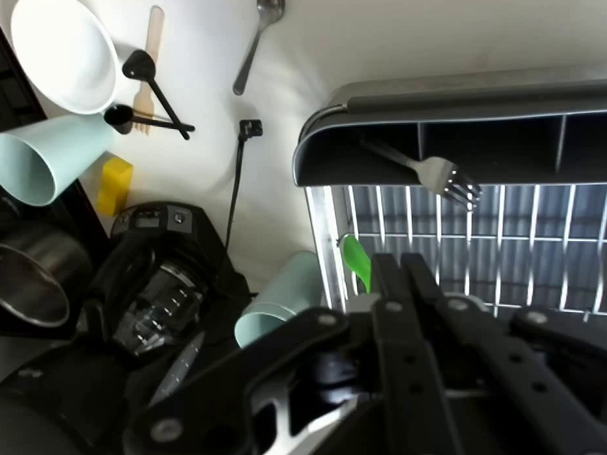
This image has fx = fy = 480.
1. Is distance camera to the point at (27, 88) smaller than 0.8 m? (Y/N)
Y.
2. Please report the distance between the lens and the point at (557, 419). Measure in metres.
0.077
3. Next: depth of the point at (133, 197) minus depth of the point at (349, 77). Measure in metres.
0.189
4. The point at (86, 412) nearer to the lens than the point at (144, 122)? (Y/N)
Y.
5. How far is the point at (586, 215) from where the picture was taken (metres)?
0.457
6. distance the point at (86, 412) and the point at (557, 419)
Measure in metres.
0.500
